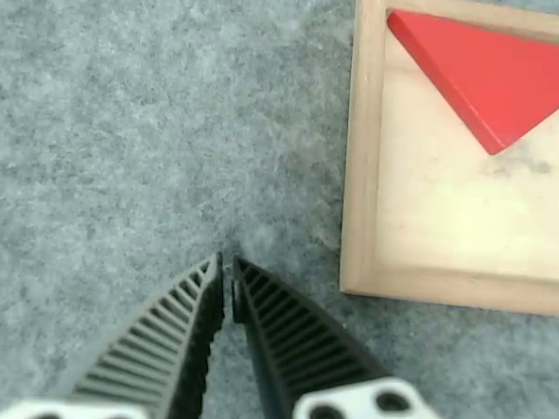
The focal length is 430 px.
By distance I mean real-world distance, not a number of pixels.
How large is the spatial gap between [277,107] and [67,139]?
0.046 meters

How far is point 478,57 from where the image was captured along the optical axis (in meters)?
0.097

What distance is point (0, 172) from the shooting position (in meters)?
0.088

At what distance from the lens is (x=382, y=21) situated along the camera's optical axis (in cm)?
9.5

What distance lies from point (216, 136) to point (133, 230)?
0.088 ft

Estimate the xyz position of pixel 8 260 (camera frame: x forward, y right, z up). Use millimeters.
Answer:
(85, -55, -10)

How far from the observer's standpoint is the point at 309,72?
0.100m

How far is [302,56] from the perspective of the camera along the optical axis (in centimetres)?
10.0

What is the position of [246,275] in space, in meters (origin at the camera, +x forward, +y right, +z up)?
(0.092, -0.007, -0.014)

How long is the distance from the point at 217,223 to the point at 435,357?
5.4 cm

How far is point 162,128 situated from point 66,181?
23mm

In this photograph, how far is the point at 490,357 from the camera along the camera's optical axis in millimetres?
94

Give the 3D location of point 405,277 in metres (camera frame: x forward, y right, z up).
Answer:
(0.086, 0.025, -0.013)

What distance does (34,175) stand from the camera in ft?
0.292

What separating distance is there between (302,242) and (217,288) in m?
0.021

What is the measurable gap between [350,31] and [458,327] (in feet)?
0.234

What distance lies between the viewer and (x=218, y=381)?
86mm

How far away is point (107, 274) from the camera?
0.087 meters
